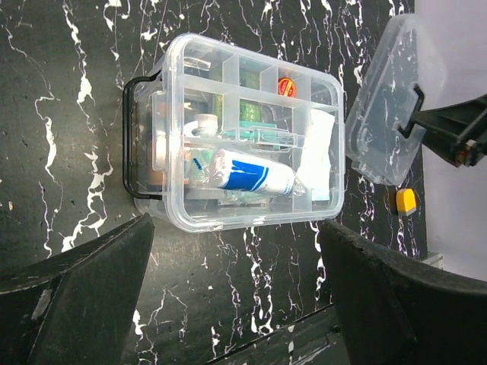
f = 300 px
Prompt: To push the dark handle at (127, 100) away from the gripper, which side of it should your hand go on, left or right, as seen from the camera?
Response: Right

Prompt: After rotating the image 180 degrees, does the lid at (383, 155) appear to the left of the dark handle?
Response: Yes

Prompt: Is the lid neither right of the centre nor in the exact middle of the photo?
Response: No

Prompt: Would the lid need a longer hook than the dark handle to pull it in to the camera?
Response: Yes

